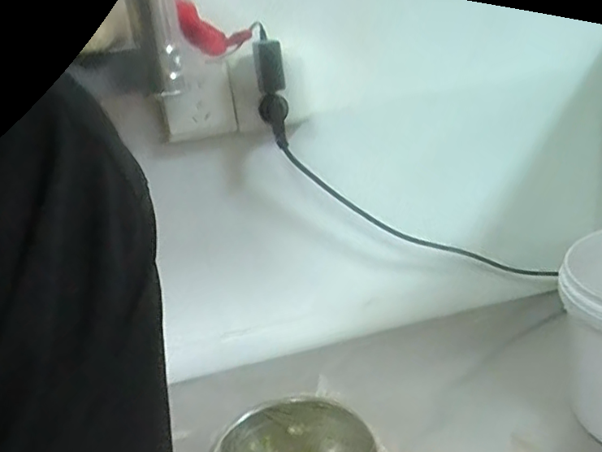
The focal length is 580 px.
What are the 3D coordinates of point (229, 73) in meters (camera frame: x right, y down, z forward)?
(-0.086, -0.182, 0.695)

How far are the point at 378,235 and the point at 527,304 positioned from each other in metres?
0.296

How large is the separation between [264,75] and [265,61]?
0.052ft

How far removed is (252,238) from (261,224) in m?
0.026

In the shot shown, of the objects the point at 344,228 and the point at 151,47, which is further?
the point at 344,228

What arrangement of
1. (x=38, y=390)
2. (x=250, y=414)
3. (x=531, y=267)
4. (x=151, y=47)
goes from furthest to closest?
(x=531, y=267) → (x=250, y=414) → (x=151, y=47) → (x=38, y=390)

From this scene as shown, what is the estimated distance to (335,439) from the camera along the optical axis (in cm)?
63.0

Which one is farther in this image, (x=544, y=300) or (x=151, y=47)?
(x=544, y=300)

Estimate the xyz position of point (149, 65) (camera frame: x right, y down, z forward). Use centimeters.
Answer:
(-12.3, -13.0, 47.1)

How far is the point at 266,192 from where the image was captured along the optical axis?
0.765 metres

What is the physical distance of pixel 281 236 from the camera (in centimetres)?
80.5

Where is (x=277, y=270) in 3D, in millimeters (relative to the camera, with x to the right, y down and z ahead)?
(-34, 64, 832)

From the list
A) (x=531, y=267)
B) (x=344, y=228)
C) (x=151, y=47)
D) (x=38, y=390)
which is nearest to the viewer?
(x=38, y=390)

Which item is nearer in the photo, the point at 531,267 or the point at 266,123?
the point at 266,123

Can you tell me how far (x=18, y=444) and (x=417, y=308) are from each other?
2.514 feet

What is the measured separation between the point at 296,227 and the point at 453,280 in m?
0.262

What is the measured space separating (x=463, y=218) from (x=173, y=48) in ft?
1.579

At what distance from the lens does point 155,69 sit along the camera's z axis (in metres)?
0.470

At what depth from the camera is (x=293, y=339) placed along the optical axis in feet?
2.852

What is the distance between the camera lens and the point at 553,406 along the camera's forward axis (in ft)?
2.421

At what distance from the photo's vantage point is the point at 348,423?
2.030ft

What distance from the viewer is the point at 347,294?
848mm

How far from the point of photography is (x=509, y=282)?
2.961 feet
